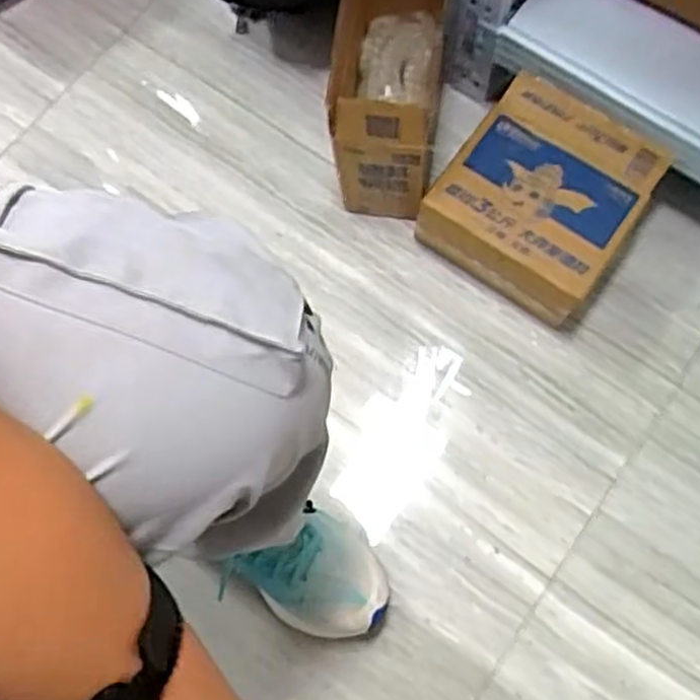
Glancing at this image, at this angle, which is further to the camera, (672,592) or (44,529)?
(672,592)

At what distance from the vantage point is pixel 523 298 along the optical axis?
901 mm

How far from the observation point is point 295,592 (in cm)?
75.2

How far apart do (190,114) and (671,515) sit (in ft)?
2.458

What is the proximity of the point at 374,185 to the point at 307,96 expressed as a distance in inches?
6.81

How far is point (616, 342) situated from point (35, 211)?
0.703 metres

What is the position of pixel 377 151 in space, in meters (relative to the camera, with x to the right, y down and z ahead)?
(0.029, -0.201, 0.831)

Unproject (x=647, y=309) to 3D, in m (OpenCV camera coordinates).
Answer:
(0.335, -0.045, 0.900)

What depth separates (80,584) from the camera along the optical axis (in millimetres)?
295

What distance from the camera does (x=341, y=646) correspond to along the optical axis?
820mm

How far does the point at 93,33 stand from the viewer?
1.093 m

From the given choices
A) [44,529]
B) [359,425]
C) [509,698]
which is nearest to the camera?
[44,529]

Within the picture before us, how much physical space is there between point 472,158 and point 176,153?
0.390 m

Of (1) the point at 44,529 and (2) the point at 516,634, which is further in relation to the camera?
(2) the point at 516,634

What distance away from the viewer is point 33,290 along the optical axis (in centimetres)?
31.7

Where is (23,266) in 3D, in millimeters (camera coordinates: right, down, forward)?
(-125, -32, 318)

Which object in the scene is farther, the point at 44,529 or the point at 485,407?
the point at 485,407

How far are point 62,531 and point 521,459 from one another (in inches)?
25.45

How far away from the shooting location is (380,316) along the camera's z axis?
3.046 feet

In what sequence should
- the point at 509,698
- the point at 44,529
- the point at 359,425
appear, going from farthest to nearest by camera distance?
the point at 359,425 → the point at 509,698 → the point at 44,529

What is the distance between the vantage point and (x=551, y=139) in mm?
866

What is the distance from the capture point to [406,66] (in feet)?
2.889

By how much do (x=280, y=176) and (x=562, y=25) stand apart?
1.163 ft
